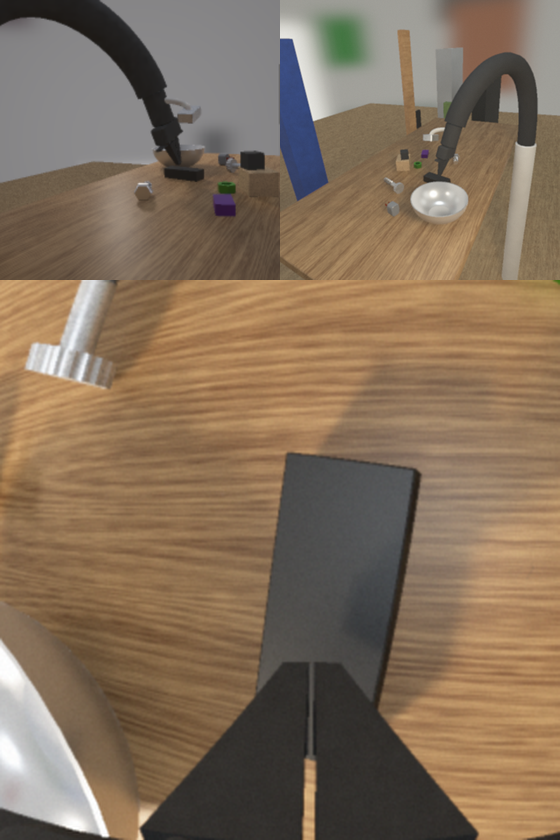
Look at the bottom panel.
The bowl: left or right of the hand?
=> Left
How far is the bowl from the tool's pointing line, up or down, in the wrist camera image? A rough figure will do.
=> Down 4 in
